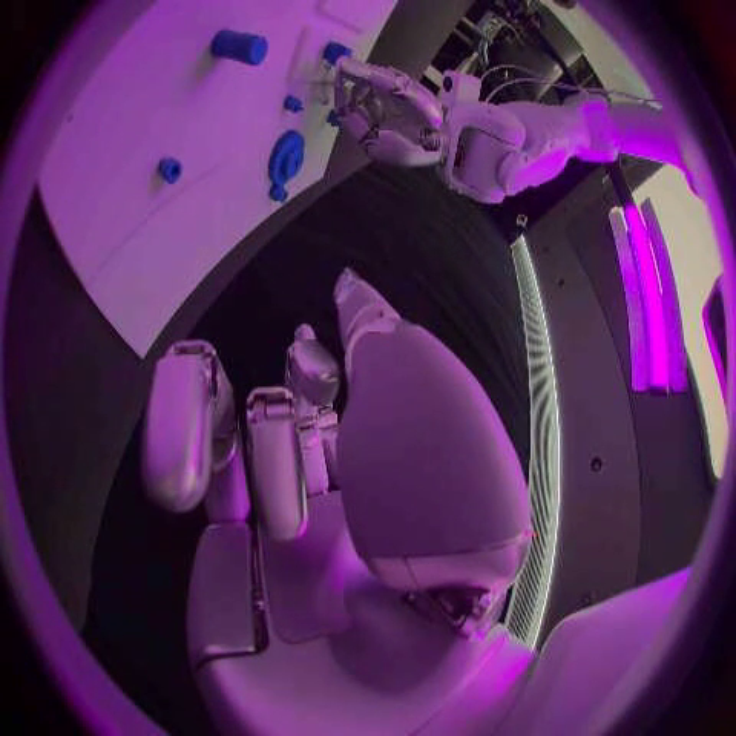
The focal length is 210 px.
Query: I'd like the distance from the camera to the spot at (193, 259). Give it in inches. A rough figure will do.
Result: Approx. 7 inches
Query: I'd like the distance from the camera to the spot at (275, 158). Give it in inches. A rough figure will do.
Result: Approx. 7 inches
Query: Next, the distance between the spot at (529, 230) and the spot at (267, 152). Give it in inches. A rough figure will do.
Result: Approx. 129 inches
Query: Work out how far the spot at (193, 259) is from the spot at (351, 157). Give it in inches. A rough figure will do.
Result: Approx. 17 inches
